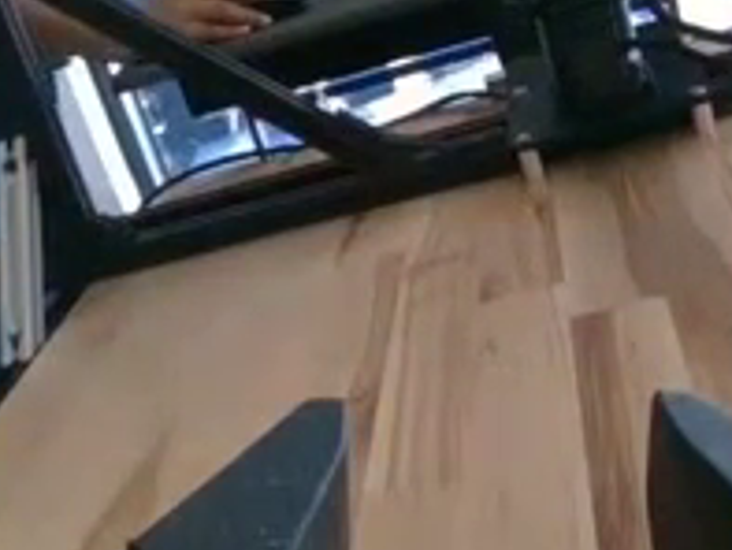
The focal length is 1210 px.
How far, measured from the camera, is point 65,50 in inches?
31.10

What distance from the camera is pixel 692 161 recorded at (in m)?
0.679

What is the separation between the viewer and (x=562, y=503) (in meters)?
0.423

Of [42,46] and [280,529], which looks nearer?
[280,529]

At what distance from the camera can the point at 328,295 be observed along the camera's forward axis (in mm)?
666

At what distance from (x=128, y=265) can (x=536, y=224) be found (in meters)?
0.295

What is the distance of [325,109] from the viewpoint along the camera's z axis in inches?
29.92

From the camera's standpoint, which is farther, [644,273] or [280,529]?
[644,273]

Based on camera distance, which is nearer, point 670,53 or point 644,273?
point 644,273

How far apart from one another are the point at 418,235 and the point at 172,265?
183 millimetres

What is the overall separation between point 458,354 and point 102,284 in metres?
0.333

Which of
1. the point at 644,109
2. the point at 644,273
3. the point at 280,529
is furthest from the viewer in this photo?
the point at 644,109

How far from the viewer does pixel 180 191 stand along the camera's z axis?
0.899 m

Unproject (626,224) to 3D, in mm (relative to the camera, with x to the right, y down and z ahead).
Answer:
(136, -26, 625)

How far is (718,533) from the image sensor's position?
0.086m

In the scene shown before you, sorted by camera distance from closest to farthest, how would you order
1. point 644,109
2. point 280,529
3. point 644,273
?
point 280,529, point 644,273, point 644,109

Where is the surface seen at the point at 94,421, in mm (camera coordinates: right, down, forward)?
(-135, 73, 606)

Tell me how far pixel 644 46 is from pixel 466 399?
0.330 meters

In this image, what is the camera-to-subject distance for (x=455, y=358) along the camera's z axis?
0.548 meters

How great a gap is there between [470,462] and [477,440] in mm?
15

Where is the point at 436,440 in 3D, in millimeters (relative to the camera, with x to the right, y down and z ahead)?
(29, 66, 488)

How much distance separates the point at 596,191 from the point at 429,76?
1.532 ft

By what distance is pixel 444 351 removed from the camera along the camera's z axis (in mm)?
560
